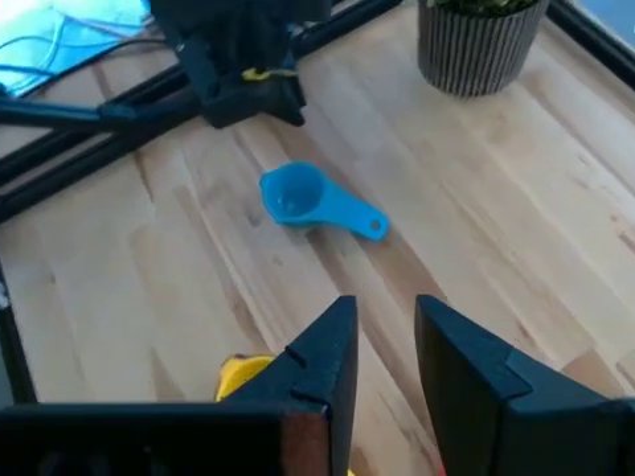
Q1. Camera distance of the small teal plastic scoop at 314,202? [centimetres]
A1. 45.6 centimeters

Q2. Camera distance of the spot at pixel 598,79? [centimetres]
A2. 47.6 centimeters

Q3. Camera distance of the spot at pixel 348,135? [centimetres]
A3. 50.8 centimeters

Q4. Camera distance of the spot at pixel 480,288? [centimetres]
A4. 41.3 centimeters

